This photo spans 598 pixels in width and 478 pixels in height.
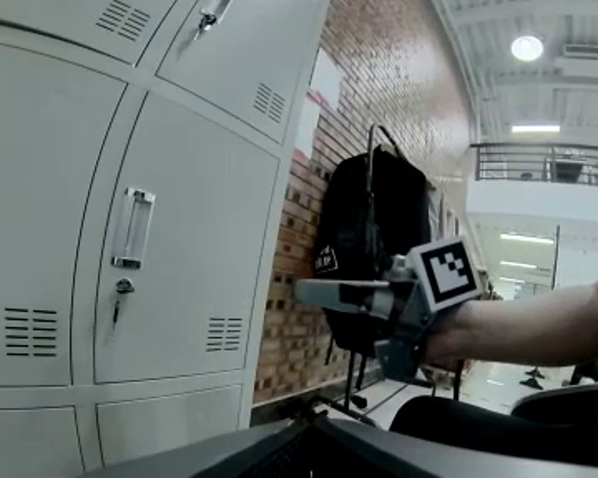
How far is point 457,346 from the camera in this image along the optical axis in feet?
0.727

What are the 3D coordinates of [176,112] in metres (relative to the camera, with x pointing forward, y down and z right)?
(0.379, -0.207, -0.191)

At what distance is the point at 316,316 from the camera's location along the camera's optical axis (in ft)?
4.365

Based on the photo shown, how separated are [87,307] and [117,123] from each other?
252 mm

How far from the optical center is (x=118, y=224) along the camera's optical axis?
0.311 m

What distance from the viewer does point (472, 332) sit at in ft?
0.715

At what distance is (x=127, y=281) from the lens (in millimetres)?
311

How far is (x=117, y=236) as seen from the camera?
1.011 ft

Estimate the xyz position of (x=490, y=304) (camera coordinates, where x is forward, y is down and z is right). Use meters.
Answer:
(0.229, 0.064, 0.216)

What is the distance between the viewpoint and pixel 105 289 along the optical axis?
290mm

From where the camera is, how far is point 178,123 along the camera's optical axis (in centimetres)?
38.1

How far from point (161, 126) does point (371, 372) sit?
213.3 cm
